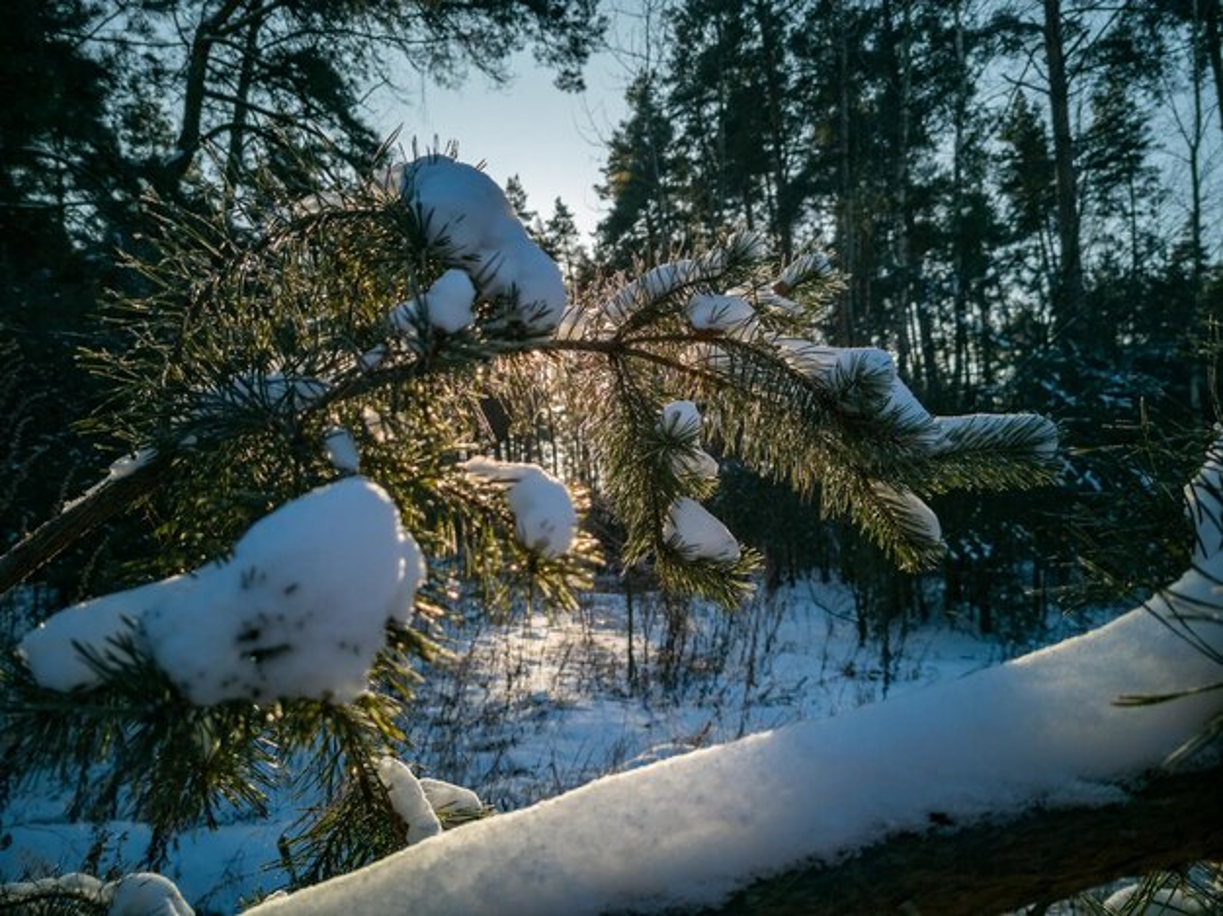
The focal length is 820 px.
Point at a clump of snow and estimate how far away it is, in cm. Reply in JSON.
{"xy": [260, 606], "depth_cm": 41.3}
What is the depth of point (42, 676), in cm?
42.0
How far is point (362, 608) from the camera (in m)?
0.420
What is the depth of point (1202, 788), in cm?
49.1
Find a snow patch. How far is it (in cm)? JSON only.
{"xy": [438, 305], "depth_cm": 57.9}
